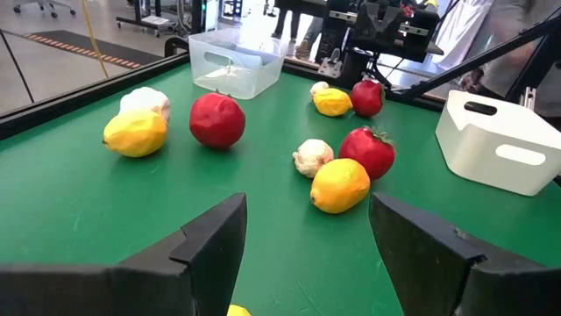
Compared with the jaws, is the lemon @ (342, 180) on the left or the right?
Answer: Right
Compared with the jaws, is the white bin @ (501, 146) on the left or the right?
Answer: Right
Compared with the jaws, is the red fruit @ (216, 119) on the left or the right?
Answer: Left
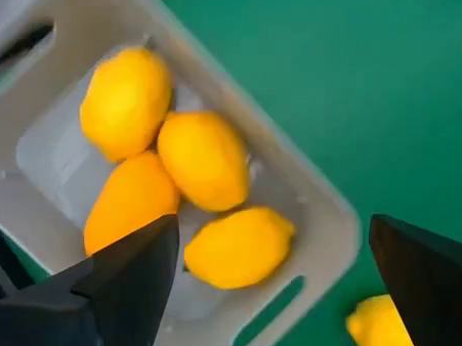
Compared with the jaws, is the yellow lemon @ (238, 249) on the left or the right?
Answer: Left
